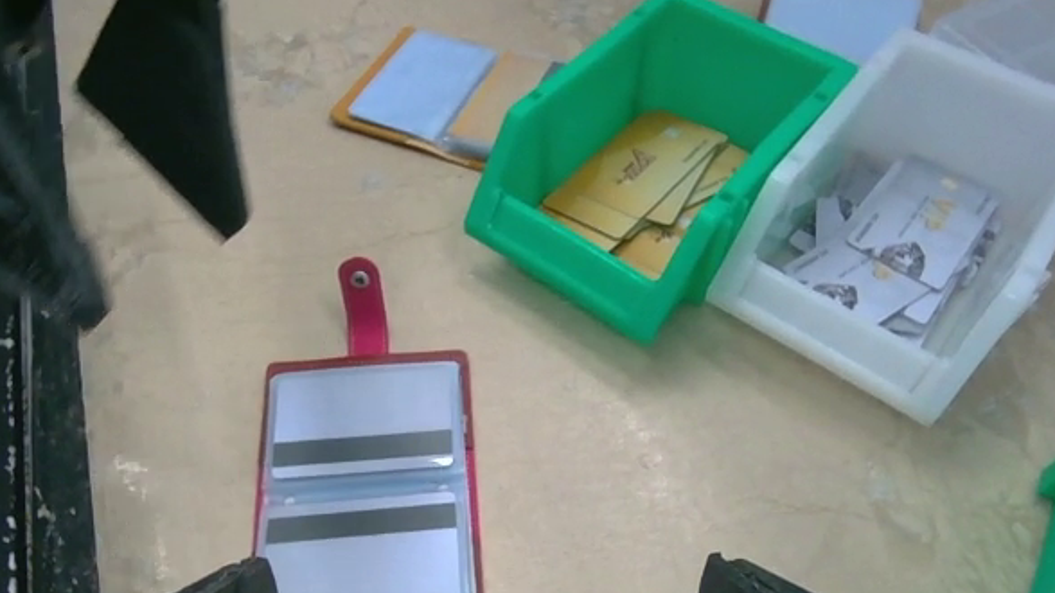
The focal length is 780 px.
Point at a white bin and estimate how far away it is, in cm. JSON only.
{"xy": [931, 105], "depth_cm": 41.9}
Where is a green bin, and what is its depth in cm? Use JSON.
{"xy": [689, 60], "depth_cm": 45.1}
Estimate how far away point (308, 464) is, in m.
0.368
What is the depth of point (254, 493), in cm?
37.4
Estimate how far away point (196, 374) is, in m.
0.409
